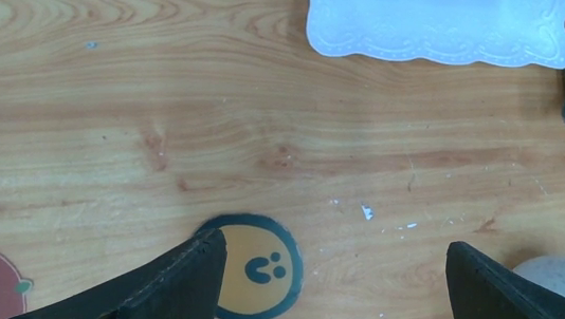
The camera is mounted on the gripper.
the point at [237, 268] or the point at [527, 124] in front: the point at [237, 268]
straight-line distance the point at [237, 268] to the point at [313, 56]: 17.3 cm
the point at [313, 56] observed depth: 36.1 cm
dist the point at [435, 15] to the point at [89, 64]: 26.6 cm
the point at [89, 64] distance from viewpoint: 33.0 cm
